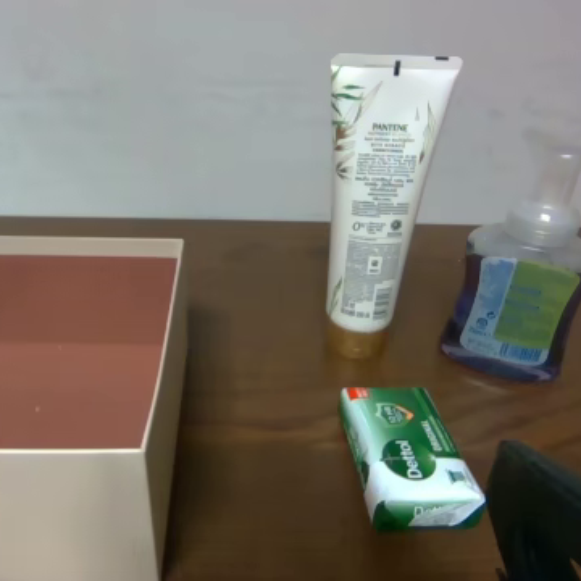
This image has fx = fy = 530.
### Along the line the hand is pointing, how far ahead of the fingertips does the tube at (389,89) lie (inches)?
10.5 in from the fingertips.

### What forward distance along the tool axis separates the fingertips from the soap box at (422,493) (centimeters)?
12.5 cm ahead.

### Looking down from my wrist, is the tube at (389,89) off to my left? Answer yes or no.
no

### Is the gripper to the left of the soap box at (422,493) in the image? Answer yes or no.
yes

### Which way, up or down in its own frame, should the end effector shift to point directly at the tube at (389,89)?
To aim directly at the tube at (389,89), the end effector must shift, in its own frame, up.

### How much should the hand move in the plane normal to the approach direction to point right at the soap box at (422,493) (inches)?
It's 3.8 in right and 5.2 in down in the gripper's frame.

